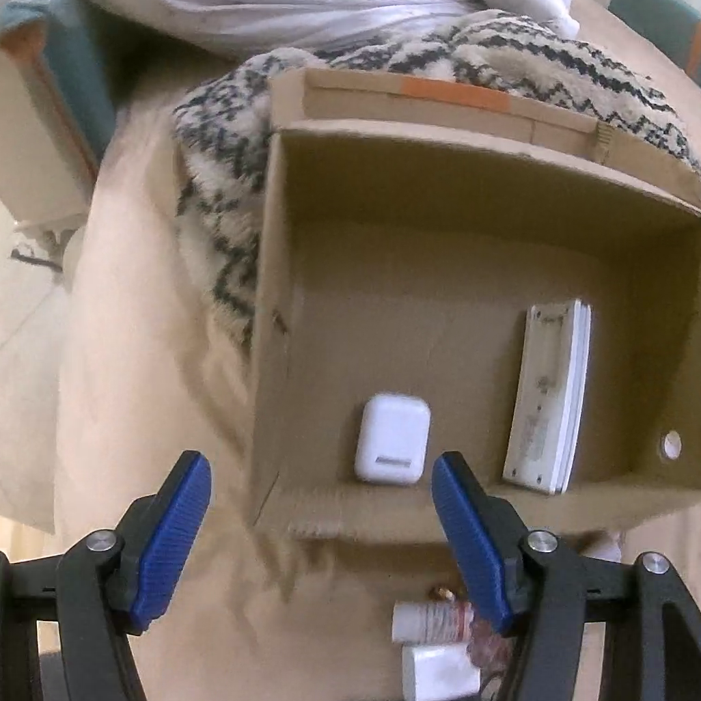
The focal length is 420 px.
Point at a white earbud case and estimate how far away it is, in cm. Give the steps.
Position in the image: (393, 438)
Opposite edges: (386, 484), (399, 394)
Size in the image = sqrt((399 - 386)**2 + (484 - 394)**2) = 91 px
True size ~ 5.6 cm
Distance = focal length * true size / size in the image = 420 * 5.6 / 91 = 25.8 cm
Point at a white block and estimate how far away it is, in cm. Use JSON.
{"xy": [439, 674], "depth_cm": 18.2}
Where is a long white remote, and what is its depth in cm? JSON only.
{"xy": [548, 397], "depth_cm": 23.9}
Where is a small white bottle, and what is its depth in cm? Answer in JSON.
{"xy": [432, 623], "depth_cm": 19.8}
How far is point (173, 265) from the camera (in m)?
0.326
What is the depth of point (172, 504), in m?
0.095
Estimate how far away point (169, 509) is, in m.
0.093
